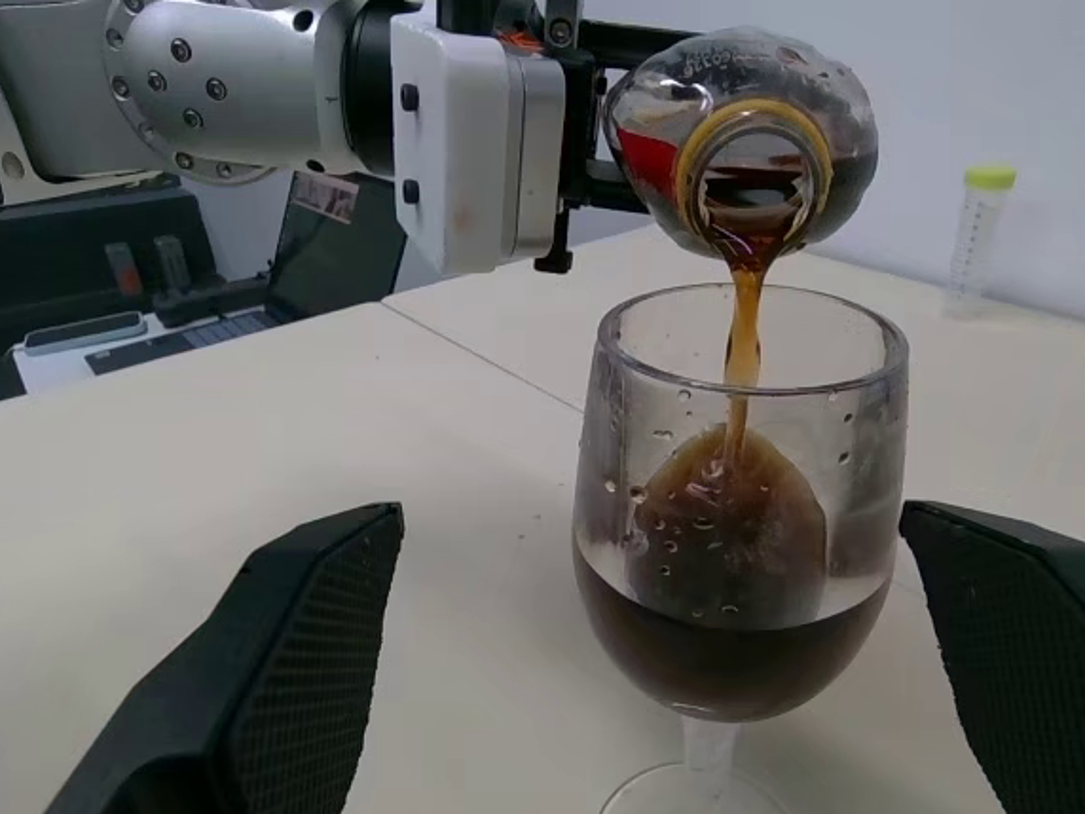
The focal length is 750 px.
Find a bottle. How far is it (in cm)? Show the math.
Location: (740, 133)
Edges: (646, 204), (854, 76)
Span in pixels = √((854 - 646)² + (204 - 76)²) = 244 px
Actual span ≈ 4.6 cm
Distance from the camera = focal length × actual span / span in pixels = 750 × 4.6 / 244 = 14.1 cm
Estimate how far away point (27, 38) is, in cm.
20.2
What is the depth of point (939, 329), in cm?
56.4
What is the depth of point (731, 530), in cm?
13.6
